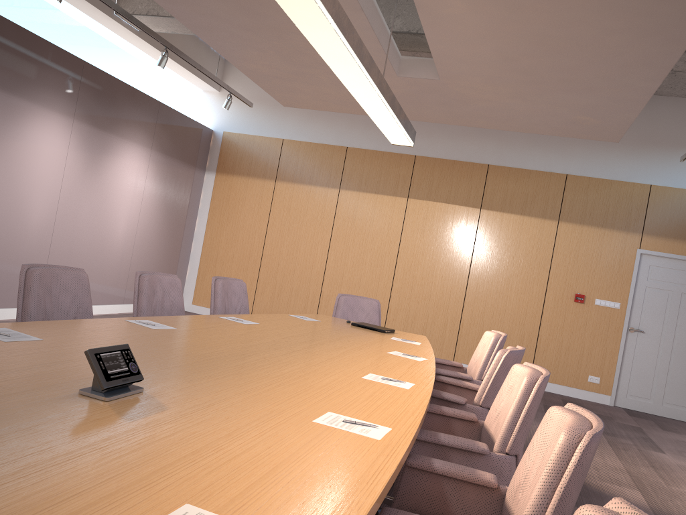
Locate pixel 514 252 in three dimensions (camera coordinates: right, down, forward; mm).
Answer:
(2444, -72, 8483)

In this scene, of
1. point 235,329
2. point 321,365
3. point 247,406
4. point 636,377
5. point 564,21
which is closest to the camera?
point 247,406

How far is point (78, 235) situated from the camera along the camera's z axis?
730 centimetres

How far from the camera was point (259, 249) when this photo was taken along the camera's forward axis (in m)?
9.55

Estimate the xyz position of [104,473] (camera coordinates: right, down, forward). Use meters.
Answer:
(-0.51, 0.46, 1.26)

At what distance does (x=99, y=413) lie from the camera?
5.37 feet

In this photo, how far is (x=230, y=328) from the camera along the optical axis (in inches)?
144

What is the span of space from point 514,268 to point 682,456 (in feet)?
11.0

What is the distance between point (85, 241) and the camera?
24.4 ft

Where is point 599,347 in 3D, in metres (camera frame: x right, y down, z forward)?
(3.50, 1.22, 8.12)

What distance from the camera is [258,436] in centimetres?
168

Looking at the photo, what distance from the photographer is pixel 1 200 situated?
6157 mm

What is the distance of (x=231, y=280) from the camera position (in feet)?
17.4

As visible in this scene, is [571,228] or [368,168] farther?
[368,168]

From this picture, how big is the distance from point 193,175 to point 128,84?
181 cm

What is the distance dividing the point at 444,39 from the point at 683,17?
1627 millimetres

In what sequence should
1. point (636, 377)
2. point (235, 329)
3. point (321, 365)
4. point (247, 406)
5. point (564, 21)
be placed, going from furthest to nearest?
1. point (636, 377)
2. point (564, 21)
3. point (235, 329)
4. point (321, 365)
5. point (247, 406)

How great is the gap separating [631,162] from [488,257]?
2.31m

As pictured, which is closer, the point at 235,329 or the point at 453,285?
the point at 235,329

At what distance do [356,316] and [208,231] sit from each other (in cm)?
454

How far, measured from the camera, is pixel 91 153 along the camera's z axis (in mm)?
7280

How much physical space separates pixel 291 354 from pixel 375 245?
5997 mm
